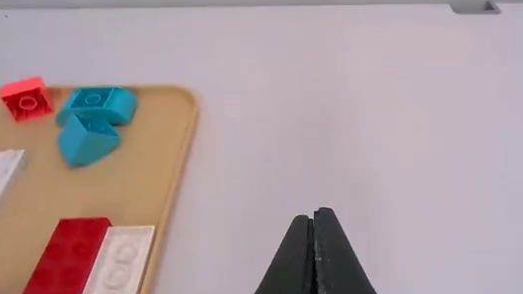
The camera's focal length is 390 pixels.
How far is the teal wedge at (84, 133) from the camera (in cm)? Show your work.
Actual span ≈ 4.2 cm
Opposite edges: (75, 114), (97, 159)
Span in pixels = √((97 − 75)² + (159 − 114)²) = 50 px
Depth = focal length × actual span ÷ span in pixels = 390 × 4.2 ÷ 50 = 32.8 cm
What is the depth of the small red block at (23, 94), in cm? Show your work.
Actual span ≈ 3.7 cm
Opposite edges: (20, 81), (31, 119)
Span in pixels = √((31 − 20)² + (119 − 81)²) = 40 px
Depth = focal length × actual span ÷ span in pixels = 390 × 3.7 ÷ 40 = 36.1 cm
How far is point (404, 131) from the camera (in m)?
0.354
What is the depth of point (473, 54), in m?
0.450
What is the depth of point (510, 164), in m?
0.326
